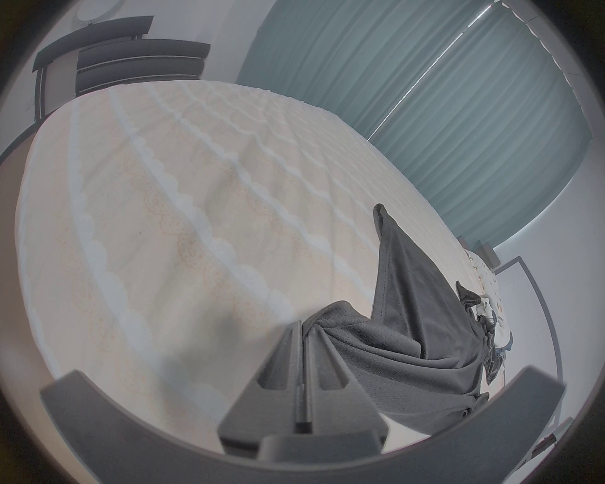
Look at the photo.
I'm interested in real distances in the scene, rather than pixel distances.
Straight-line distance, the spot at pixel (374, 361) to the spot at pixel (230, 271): 13.3 cm.
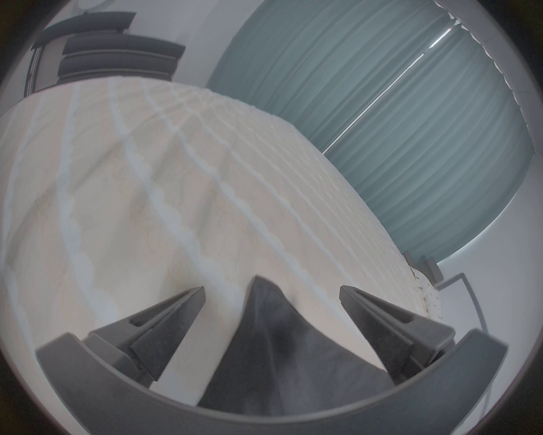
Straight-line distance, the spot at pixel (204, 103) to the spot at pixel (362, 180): 128.7 cm.
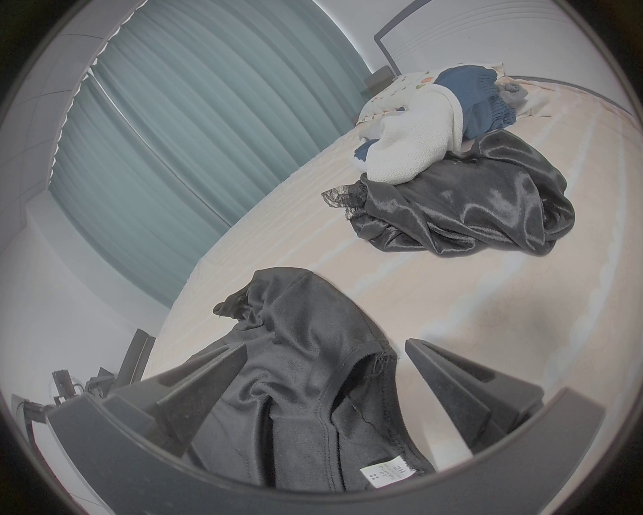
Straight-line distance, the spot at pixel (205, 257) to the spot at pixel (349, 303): 131.7 cm.
